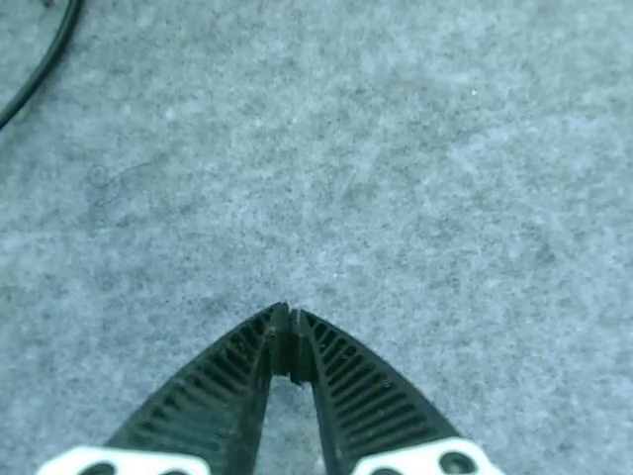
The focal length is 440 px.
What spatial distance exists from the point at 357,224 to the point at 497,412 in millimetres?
65

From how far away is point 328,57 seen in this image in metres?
0.140

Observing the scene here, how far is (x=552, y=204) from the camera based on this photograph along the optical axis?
12.8 cm

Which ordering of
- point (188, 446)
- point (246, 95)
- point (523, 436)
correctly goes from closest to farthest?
1. point (188, 446)
2. point (523, 436)
3. point (246, 95)

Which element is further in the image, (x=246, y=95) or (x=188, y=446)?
(x=246, y=95)

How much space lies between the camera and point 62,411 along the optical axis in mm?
134

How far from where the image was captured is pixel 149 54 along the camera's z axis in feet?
0.478

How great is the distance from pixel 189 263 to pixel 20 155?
68 mm

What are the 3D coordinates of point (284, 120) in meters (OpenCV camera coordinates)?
(-0.014, -0.037, 0.139)

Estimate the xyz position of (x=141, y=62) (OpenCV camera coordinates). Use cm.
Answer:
(-6.1, -5.7, 14.6)

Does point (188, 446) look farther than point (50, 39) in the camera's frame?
No

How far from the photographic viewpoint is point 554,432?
0.120m

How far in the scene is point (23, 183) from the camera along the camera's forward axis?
0.144 metres

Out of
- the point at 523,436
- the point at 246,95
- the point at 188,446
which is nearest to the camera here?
the point at 188,446

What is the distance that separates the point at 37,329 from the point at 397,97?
131 mm

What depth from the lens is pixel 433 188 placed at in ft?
0.433

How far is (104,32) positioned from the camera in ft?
0.487

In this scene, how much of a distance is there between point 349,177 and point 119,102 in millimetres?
79

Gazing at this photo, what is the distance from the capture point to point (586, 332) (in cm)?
12.2

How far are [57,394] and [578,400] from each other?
14.9cm

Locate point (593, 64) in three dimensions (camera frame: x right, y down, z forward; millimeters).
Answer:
(79, -51, 133)
